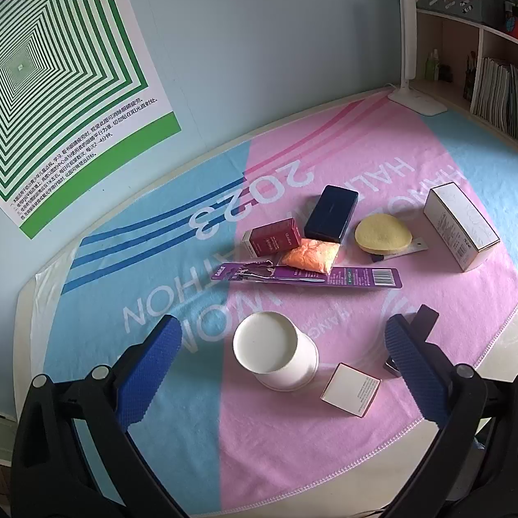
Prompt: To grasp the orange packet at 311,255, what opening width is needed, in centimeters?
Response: Maybe 5 cm.

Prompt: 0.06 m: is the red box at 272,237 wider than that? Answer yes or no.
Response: no

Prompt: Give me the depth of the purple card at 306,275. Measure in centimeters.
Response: 30 cm, roughly.

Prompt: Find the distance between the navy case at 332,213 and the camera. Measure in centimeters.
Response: About 33 cm.

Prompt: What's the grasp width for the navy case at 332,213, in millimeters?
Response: I'd put it at 51 mm.

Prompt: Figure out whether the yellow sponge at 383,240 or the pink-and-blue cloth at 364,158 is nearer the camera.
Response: the yellow sponge

